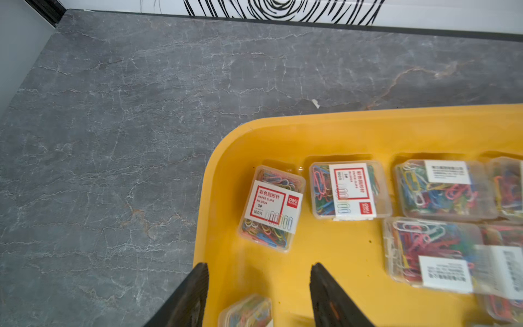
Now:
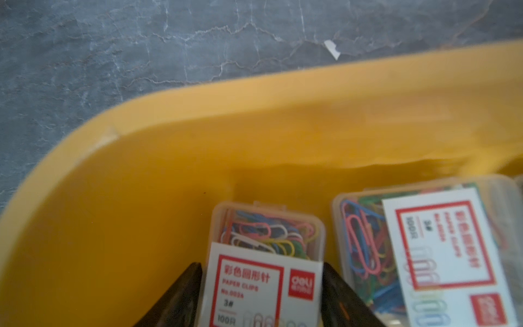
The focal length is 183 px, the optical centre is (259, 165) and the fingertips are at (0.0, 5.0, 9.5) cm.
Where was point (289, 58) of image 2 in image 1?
[294, 106]
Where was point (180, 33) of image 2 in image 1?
[237, 89]
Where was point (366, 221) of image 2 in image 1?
[322, 174]
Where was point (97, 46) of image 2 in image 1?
[189, 92]
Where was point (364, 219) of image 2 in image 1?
[321, 173]
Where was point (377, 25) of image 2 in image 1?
[337, 93]
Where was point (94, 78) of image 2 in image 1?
[187, 109]
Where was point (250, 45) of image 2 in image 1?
[274, 98]
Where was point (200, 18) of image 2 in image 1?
[248, 83]
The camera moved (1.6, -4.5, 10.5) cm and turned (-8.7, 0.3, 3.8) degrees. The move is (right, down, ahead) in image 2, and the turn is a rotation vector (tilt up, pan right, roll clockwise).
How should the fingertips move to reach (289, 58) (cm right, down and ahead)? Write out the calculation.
Match in image 1: (294, 106)
Lens distortion: small
Without the rotation = (294, 106) rotated by (8.7, -0.3, -3.8) degrees = (290, 71)
Disparity in y = 71 - 58 = 13 px
Pixels from centre = 71 - 165 = -94 px
Depth = (focal length · move down - pixels from centre · move ahead) / disparity = (183 · (-4.5) - (-94) · 10.5) / 13 = (-823.5 - (-987)) / 13 = 163.5 / 13 = 12.6 cm
Right of the camera ≈ 2.0 cm
Down from the camera ≈ -6.9 cm
From the fingertips = (right, down, depth) - fingertips = (2.0, -6.9, 12.6) - (0.0, 5.0, 9.5) = (2.0, -11.9, 3.1) cm
Would closing now pinch that exact spot? no
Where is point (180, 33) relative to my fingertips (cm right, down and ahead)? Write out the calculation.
Match in image 1: (237, 89)
Lens distortion: small
Without the rotation = (237, 89) rotated by (8.7, -0.3, -3.8) degrees = (228, 56)
Disparity in x = 228 - 180 = 48 px
Pixels from centre = 228 - 259 = -31 px
Depth = (focal length · move right - pixels from centre · move ahead) / disparity = (183 · 1.6 - (-31) · 10.5) / 48 = (292.8 - (-325.5)) / 48 = 618.3 / 48 = 12.9 cm
Right of the camera ≈ -5.6 cm
Down from the camera ≈ -8.7 cm
From the fingertips = (right, down, depth) - fingertips = (-5.6, -8.7, 12.9) - (0.0, 5.0, 9.5) = (-5.6, -13.7, 3.4) cm
Would closing now pinch that exact spot? no
